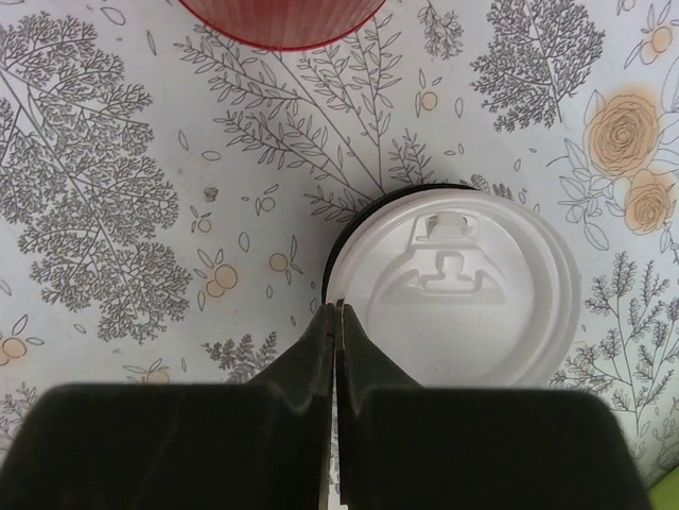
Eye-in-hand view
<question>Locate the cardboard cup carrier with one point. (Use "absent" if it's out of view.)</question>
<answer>absent</answer>
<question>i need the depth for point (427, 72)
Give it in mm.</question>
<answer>Approximately 177 mm.</answer>
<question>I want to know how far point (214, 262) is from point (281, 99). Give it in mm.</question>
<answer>Approximately 75 mm.</answer>
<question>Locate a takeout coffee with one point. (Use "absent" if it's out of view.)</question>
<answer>(467, 303)</answer>
